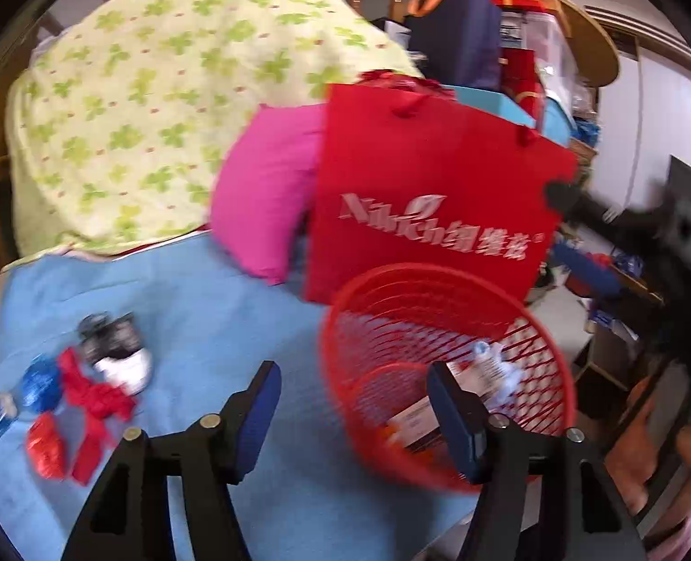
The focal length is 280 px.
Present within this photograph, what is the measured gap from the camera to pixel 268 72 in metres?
0.564

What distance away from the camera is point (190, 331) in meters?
0.356

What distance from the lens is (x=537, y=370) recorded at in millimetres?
218

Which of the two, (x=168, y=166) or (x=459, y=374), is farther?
(x=168, y=166)

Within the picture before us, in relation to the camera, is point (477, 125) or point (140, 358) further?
point (140, 358)

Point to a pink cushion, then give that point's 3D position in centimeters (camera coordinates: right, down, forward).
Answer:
(266, 186), at (-13.6, -16.2, 44.8)

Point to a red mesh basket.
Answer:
(444,300)

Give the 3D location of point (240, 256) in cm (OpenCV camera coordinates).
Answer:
(-19.8, -4.7, 50.1)

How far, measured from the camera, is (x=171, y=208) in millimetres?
721

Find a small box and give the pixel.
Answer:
[414,421]

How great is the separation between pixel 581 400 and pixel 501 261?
0.821 m

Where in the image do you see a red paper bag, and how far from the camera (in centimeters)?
[435,186], 27.6 centimeters

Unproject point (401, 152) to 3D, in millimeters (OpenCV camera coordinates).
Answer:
(57, -135, 268)

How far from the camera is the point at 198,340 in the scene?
1.129ft

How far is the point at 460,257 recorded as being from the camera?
315mm

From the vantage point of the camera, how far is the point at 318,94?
0.550 meters

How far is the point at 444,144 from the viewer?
0.809 feet

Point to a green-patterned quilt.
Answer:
[138,117]

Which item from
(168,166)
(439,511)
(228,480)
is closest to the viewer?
(228,480)

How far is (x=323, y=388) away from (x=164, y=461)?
0.864 feet

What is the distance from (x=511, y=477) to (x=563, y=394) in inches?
8.17

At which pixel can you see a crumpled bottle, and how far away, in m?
(487,362), 0.231 m

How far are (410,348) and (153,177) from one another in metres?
0.897
